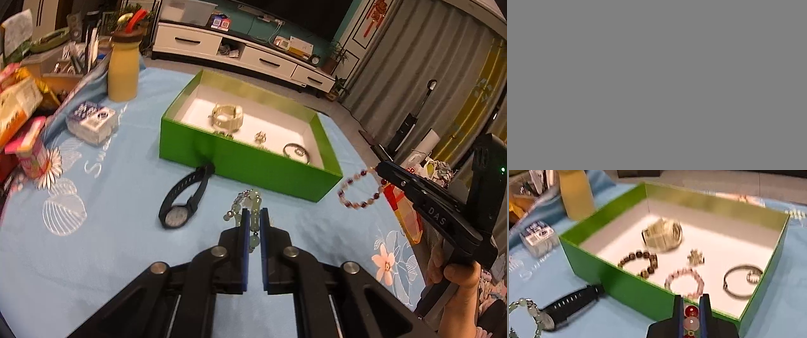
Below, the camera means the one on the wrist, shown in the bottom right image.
the pale watch @ 662,233, width
Reply in plain English. -> Approximately 2.6 in.
In this picture, how far from the camera is the small charm @ 695,257? Reply in plain English. -> 14.1 in.
